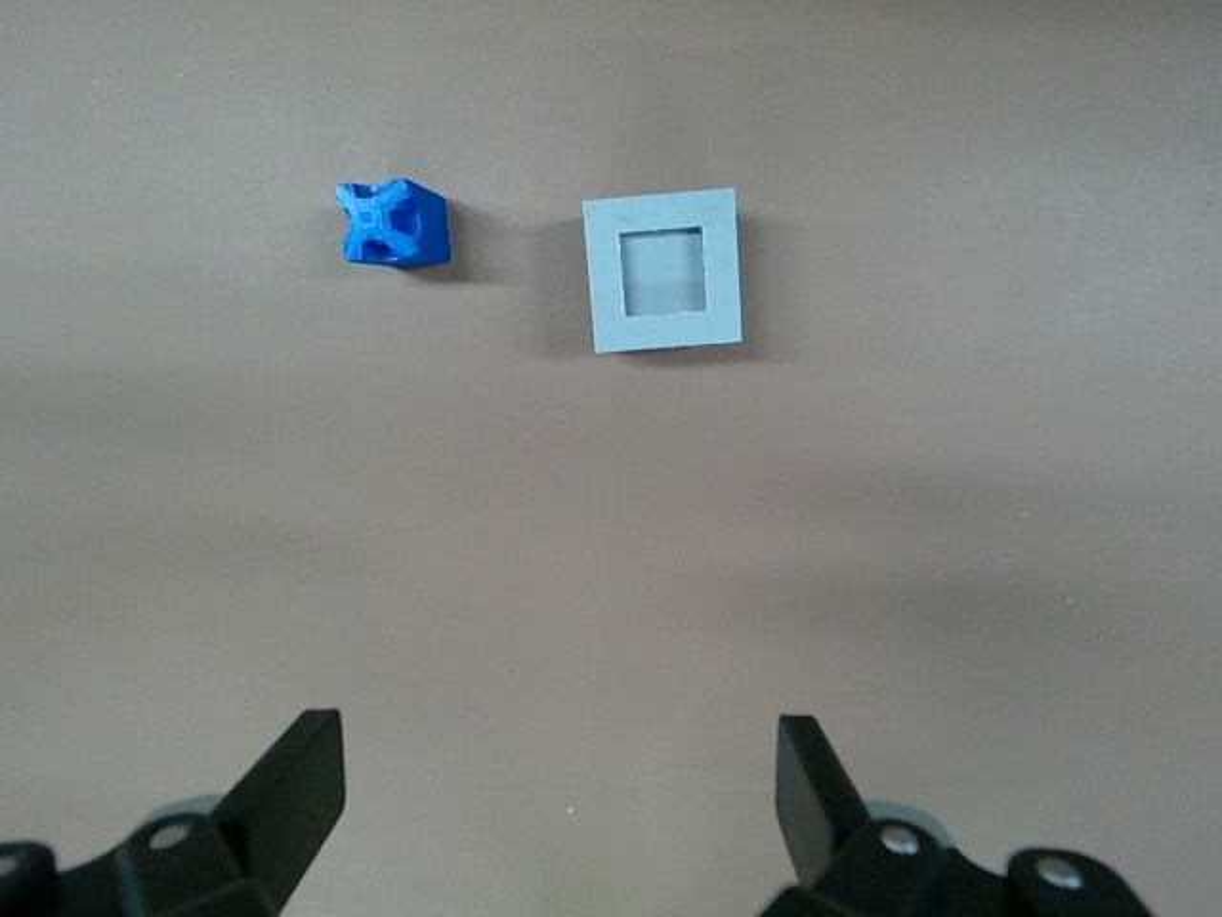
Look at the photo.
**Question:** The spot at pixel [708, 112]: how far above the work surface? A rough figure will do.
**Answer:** 0 cm.

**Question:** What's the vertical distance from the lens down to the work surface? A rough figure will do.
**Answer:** 54 cm.

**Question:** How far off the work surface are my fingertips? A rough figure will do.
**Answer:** 40 cm.

